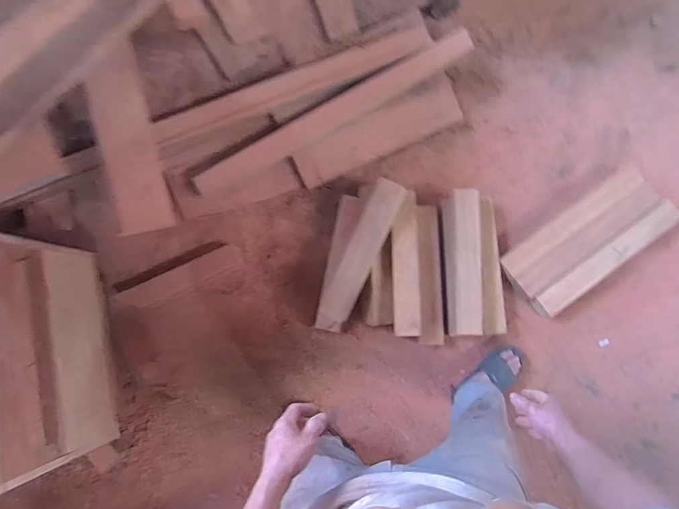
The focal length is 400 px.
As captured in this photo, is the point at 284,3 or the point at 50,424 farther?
the point at 284,3

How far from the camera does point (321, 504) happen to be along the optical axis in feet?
1.958

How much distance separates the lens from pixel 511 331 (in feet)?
4.192

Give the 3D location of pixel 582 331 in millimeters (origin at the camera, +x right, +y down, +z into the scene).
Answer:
(790, 251, 1268)

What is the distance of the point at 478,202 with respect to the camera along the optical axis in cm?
124.5

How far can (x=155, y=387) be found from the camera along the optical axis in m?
1.373

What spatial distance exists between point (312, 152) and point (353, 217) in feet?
0.999

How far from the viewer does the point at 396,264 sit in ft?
4.082

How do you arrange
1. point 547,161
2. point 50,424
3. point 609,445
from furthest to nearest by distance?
point 547,161 > point 609,445 > point 50,424

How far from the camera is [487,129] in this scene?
1404 mm

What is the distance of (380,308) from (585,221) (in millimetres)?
756

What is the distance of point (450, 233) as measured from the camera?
1268mm

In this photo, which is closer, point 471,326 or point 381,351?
point 471,326

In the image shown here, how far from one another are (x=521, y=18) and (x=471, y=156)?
565mm

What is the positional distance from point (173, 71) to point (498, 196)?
1.248 m

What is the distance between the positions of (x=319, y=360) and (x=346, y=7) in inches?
45.39

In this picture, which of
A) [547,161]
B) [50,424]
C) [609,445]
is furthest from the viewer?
[547,161]

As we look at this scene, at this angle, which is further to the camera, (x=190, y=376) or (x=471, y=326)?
(x=190, y=376)

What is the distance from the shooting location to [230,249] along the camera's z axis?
1445mm

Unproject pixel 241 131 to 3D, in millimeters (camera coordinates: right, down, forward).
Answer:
(-337, -426, 1420)

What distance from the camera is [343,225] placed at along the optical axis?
4.218 ft

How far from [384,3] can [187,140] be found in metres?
0.813

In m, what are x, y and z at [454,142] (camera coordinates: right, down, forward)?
(0.399, -0.389, 1.377)
